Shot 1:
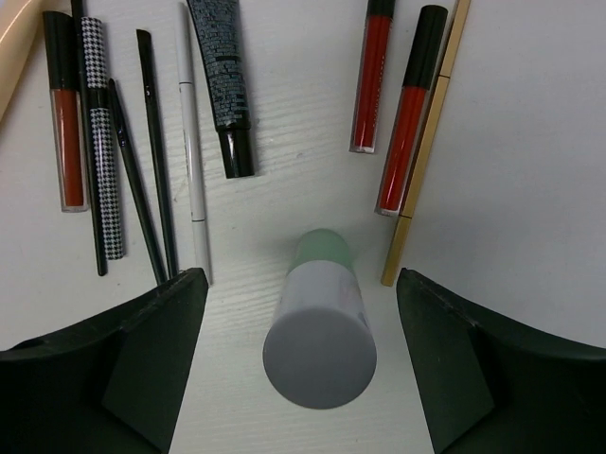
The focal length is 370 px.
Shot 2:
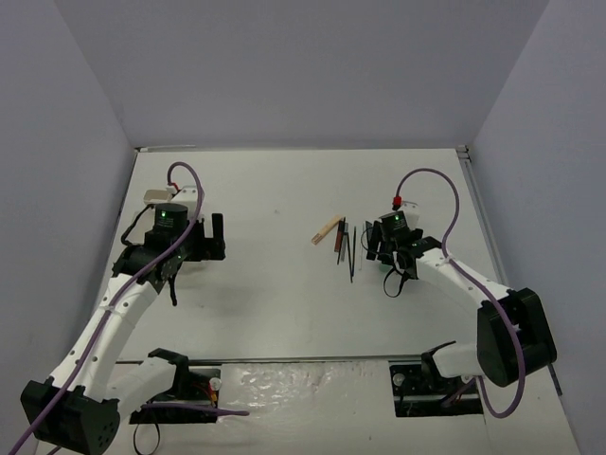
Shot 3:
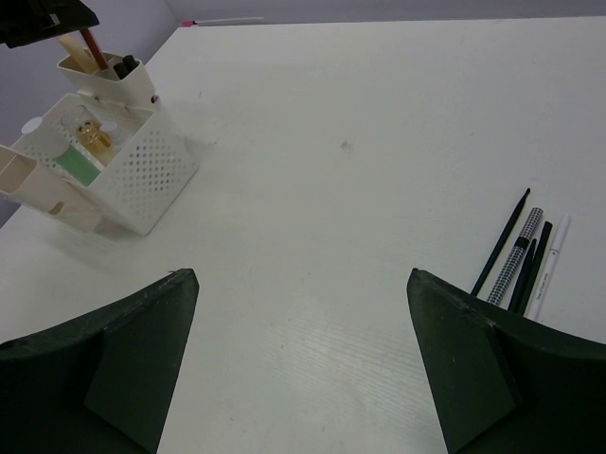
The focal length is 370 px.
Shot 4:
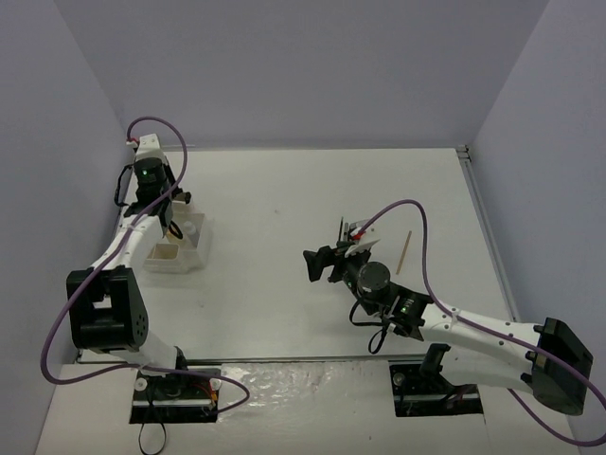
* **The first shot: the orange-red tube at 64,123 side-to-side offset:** 13 centimeters left
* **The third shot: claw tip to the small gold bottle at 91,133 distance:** 41 centimeters
